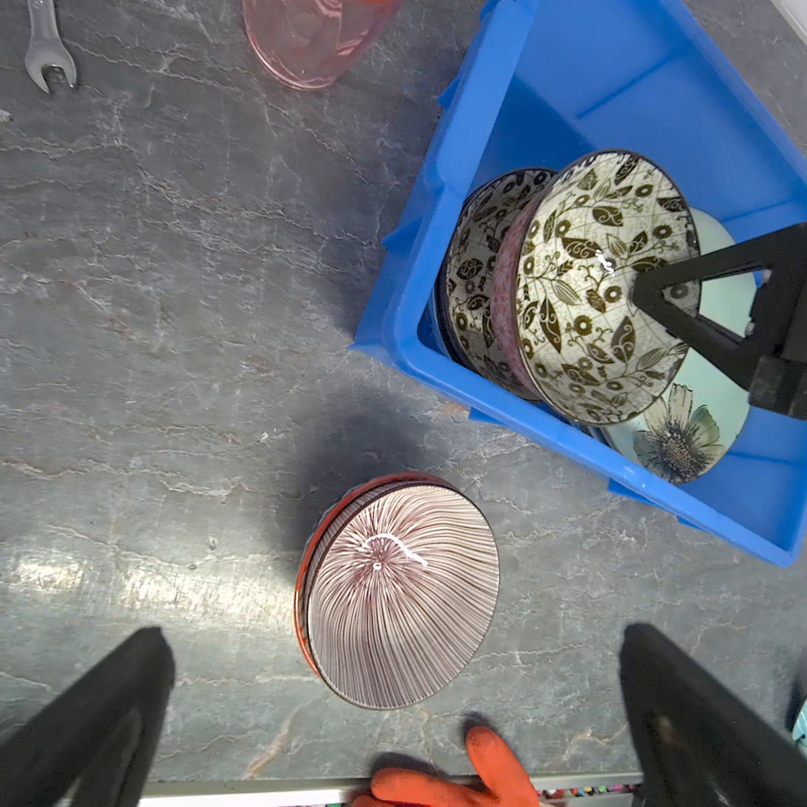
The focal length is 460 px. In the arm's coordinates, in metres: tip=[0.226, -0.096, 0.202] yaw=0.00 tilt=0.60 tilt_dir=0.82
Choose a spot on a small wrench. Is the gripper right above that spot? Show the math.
Small wrench: at (48, 54)
Going straight down, the gripper lands at: (241, 477)
Error right in the image ~ -0.088 m
Error up in the image ~ 0.201 m
Image right, in the arm's axes = (cos(yaw), sin(yaw)) = (cos(0.00), sin(0.00)) = (1.000, 0.000)
Image up, in the arm's axes = (-sin(yaw), cos(yaw)) = (0.000, 1.000)
Move = error right * image right + error up * image up = -0.088 * (1.000, 0.000) + 0.201 * (0.000, 1.000) = (-0.088, 0.201) m
New position = tip + move = (0.226, -0.096) + (-0.088, 0.201) = (0.138, 0.105) m
Distance to move = sqrt((-0.088)**2 + 0.201**2) = 0.219 m
Lined up (within 0.02 m)? 0.219 >= 0.02, so no
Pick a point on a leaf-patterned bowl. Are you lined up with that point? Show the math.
Leaf-patterned bowl: at (612, 225)
Going straight down, the gripper lands at: (241, 477)
Error right in the image ~ 0.179 m
Error up in the image ~ 0.131 m
Image right, in the arm's axes = (cos(yaw), sin(yaw)) = (cos(0.00), sin(0.00)) = (1.000, 0.000)
Image up, in the arm's axes = (-sin(yaw), cos(yaw)) = (0.000, 1.000)
Move = error right * image right + error up * image up = 0.179 * (1.000, 0.000) + 0.131 * (0.000, 1.000) = (0.179, 0.131) m
New position = tip + move = (0.226, -0.096) + (0.179, 0.131) = (0.405, 0.035) m
Distance to move = sqrt(0.179**2 + 0.131**2) = 0.222 m
Lined up (within 0.02 m)? 0.222 >= 0.02, so no
